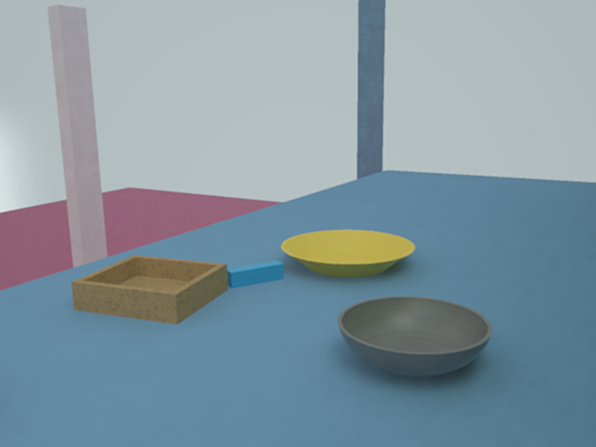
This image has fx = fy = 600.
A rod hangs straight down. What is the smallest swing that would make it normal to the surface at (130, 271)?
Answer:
90°.
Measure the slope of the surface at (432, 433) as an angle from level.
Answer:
0°.
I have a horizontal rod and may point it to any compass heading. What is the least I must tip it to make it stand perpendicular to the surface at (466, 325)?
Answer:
32°.
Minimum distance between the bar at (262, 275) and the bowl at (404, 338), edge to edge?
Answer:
17.2 centimeters.
